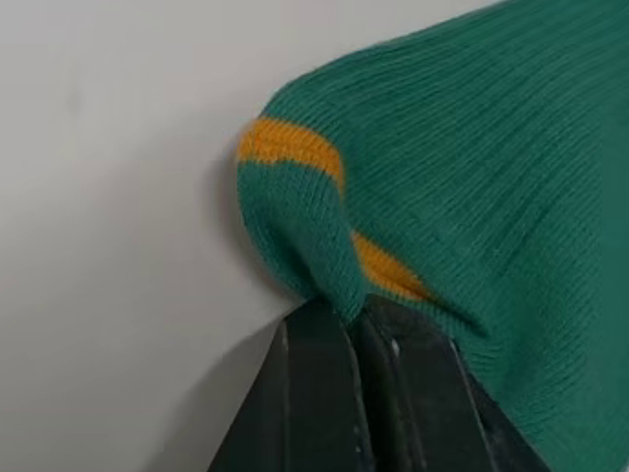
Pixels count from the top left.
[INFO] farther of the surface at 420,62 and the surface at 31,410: The surface at 420,62.
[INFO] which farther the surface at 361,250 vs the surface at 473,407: The surface at 361,250.
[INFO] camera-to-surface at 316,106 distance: 4.1 inches.
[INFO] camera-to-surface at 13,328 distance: 3.6 inches.
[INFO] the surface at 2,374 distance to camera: 3.5 inches.
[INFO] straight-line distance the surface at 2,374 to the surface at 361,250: 2.0 inches.
